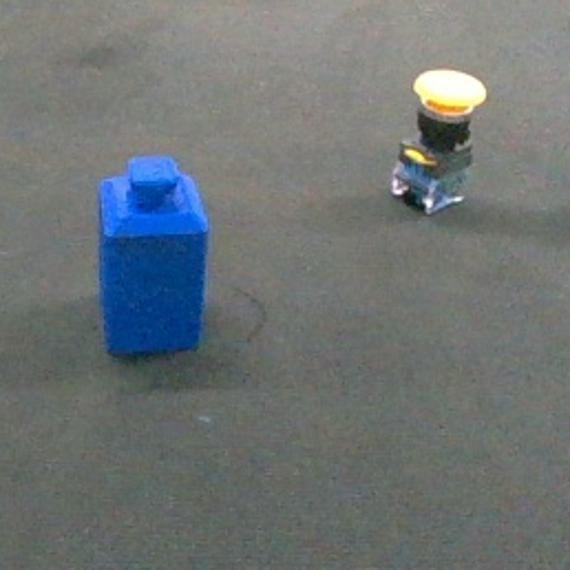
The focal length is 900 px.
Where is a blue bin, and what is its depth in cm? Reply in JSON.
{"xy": [153, 228], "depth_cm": 38.9}
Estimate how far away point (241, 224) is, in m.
0.518
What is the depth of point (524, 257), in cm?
49.6
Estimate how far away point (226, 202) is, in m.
0.540
